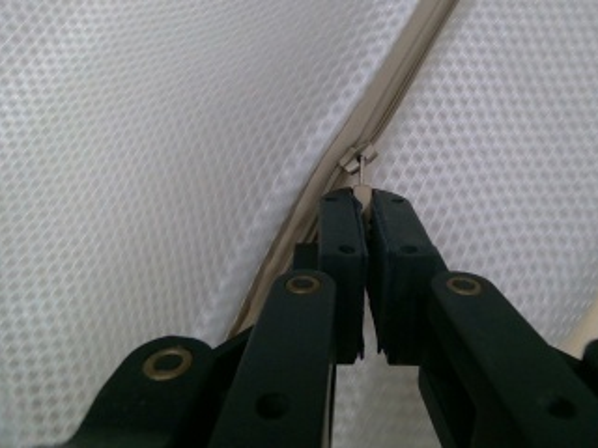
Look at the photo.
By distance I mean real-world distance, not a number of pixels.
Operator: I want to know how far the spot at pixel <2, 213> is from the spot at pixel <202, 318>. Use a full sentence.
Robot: The real-world distance between the spot at pixel <2, 213> and the spot at pixel <202, 318> is approximately 84 mm.
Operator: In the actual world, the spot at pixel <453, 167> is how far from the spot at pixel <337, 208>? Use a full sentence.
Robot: The estimated distance from the spot at pixel <337, 208> to the spot at pixel <453, 167> is 41 mm.
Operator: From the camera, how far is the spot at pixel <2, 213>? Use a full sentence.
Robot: Measured from the camera, the spot at pixel <2, 213> is 143 mm away.
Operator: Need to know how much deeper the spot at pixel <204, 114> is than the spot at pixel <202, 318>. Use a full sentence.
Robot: The distance from the camera to the spot at pixel <204, 114> minus the distance to the spot at pixel <202, 318> comes out to 20 mm.
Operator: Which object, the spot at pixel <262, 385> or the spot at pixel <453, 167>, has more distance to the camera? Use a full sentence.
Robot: In terms of distance to the camera, between the spot at pixel <262, 385> and the spot at pixel <453, 167> the larger belongs to the spot at pixel <453, 167>.
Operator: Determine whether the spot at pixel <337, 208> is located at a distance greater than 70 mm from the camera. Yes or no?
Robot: Yes
